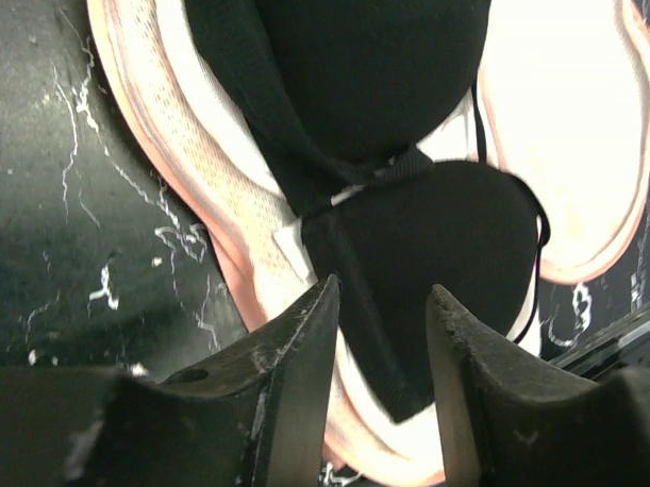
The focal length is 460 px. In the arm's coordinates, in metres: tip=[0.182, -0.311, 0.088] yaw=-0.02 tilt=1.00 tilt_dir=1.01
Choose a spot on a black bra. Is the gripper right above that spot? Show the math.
Black bra: pixel (368, 63)
Where the gripper would land: (292, 274)
Error right in the image ≈ 0.022 m
Error up in the image ≈ 0.086 m
Image right, in the arm's axes = (cos(yaw), sin(yaw)) = (cos(-0.02), sin(-0.02)) = (1.000, -0.020)
Image up, in the arm's axes = (-sin(yaw), cos(yaw)) = (0.020, 1.000)
Move = error right * image right + error up * image up = 0.022 * (1.000, -0.020) + 0.086 * (0.020, 1.000) = (0.024, 0.086) m
Goal = tip + move = (0.182, -0.311) + (0.024, 0.086) = (0.206, -0.225) m
Length of the move = sqrt(0.024^2 + 0.086^2) = 0.089 m
Lined up (within 0.02 m)? 0.089 >= 0.02, so no
